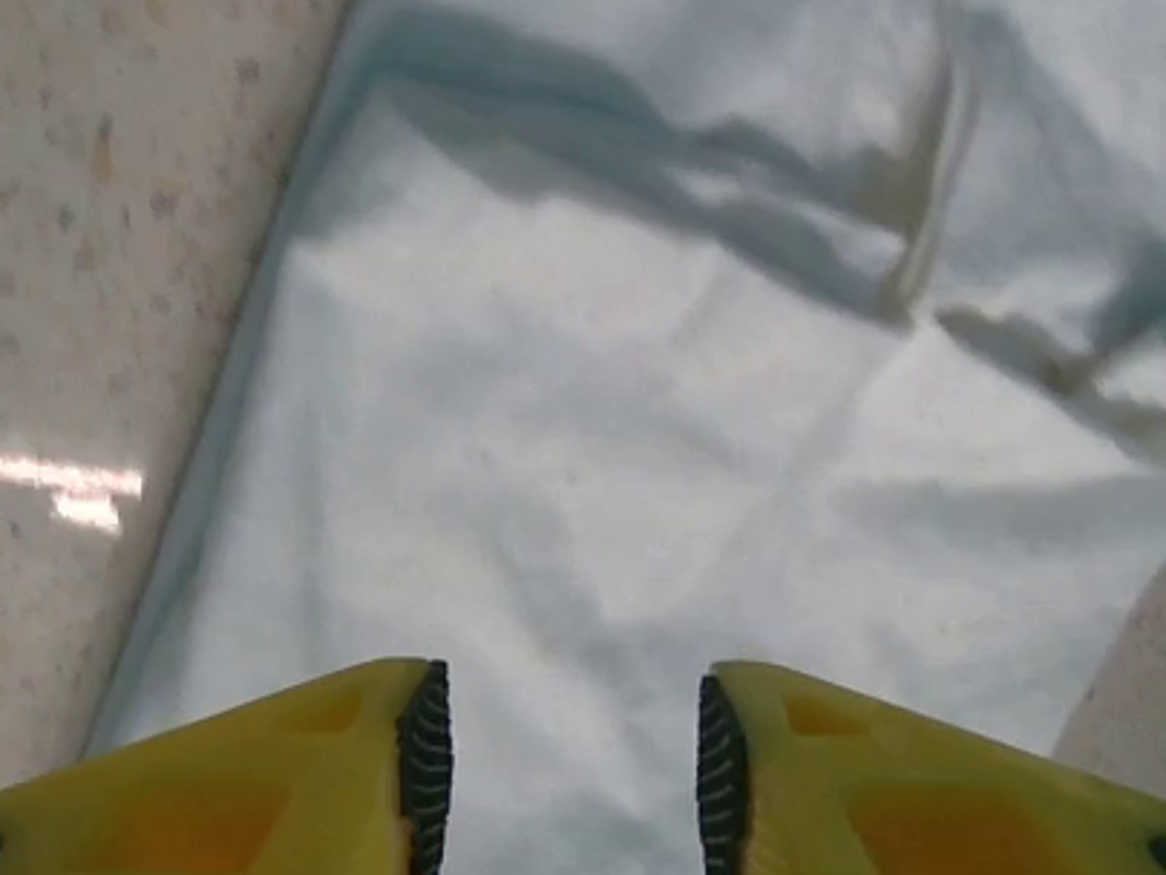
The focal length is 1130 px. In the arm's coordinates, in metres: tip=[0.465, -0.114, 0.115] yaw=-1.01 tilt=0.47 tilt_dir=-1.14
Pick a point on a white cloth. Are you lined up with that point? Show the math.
White cloth: pixel (891, 33)
Going straight down, the gripper lands at: (282, 236)
Gap right in the picture ≈ 0.113 m
Gap up in the picture ≈ 0.015 m
Picture right, in the arm's axes = (cos(yaw), sin(yaw)) = (cos(-1.01), sin(-1.01)) = (0.532, -0.847)
Picture up, in the arm's axes = (-sin(yaw), cos(yaw)) = (0.847, 0.532)
Move = gap right × picture right + gap up × picture up = 0.113 × (0.532, -0.847) + 0.015 × (0.847, 0.532) = (0.073, -0.088) m
Goal = tip + move = (0.465, -0.114) + (0.073, -0.088) = (0.538, -0.202) m
Length of the move = √(0.073² + (-0.088)²) = 0.114 m
Lined up (within 0.02 m)? 0.114 ≥ 0.02, so no
